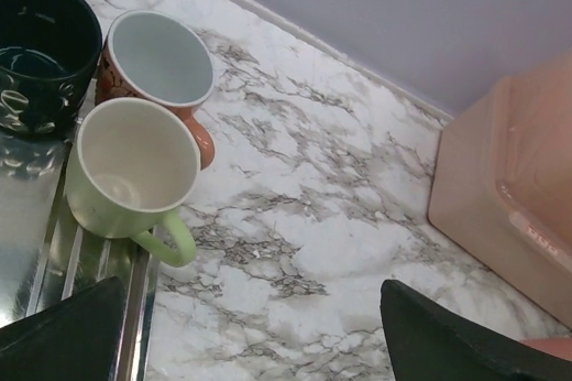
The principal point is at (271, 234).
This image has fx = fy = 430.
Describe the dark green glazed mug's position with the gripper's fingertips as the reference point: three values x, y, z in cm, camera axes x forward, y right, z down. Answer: (20.1, -19.8, -16.3)
